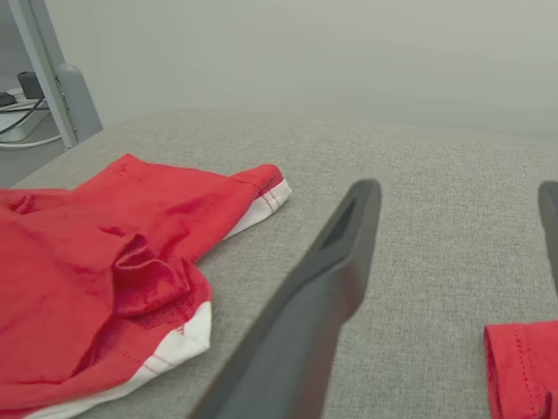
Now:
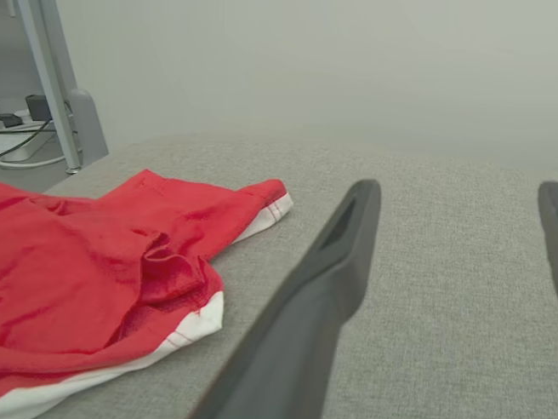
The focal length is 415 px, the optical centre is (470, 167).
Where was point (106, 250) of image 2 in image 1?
[72, 257]
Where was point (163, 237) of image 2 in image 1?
[139, 239]
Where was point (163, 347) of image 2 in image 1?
[141, 375]
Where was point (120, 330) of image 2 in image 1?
[91, 353]
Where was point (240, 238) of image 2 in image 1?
[232, 234]
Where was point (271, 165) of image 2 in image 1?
[268, 145]
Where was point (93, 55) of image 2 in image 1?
[78, 28]
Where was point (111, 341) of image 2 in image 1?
[80, 367]
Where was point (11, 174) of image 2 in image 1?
[7, 155]
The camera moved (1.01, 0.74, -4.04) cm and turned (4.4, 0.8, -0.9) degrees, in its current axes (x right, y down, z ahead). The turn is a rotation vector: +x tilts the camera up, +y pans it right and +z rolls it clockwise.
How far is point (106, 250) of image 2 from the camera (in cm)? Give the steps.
Same point in image 1: (72, 257)
Lens distortion: too large to triangulate
Depth ~ 21.8 cm
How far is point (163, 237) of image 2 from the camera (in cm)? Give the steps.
Same point in image 1: (139, 239)
Lens distortion: too large to triangulate
Depth ~ 23.2 cm
